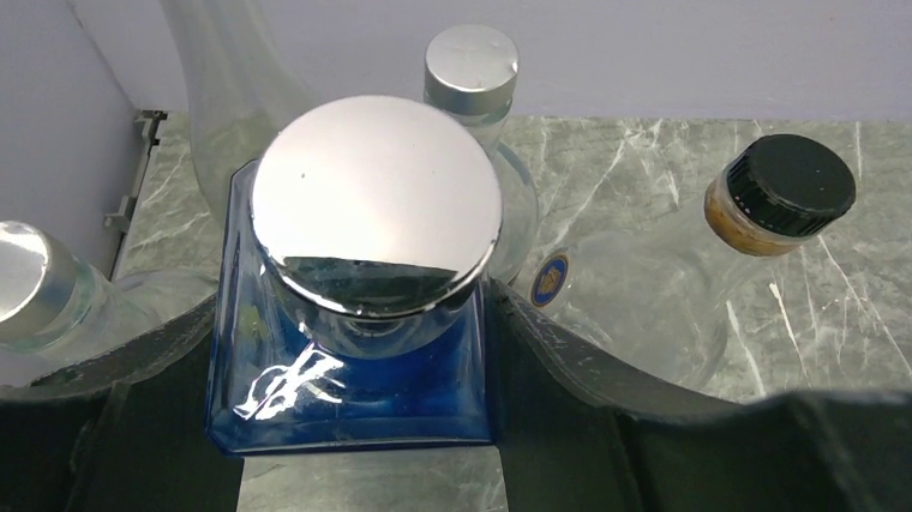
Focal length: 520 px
Question: If both were the same real size, which would look smaller in the photo: the racked blue bottle seen at (366,217) or the round silver cap seen at (1,284)?
1: the round silver cap 2: the racked blue bottle
Answer: 1

Question: Suppose the racked blue bottle seen at (366,217) is rotated so it points at the round silver cap seen at (1,284). Does it then point right or left in the camera's view?
1: right 2: left
Answer: 2

Question: Which half of the photo, left or right, would you crop off to keep the round silver cap seen at (1,284)?
1: right 2: left
Answer: 1

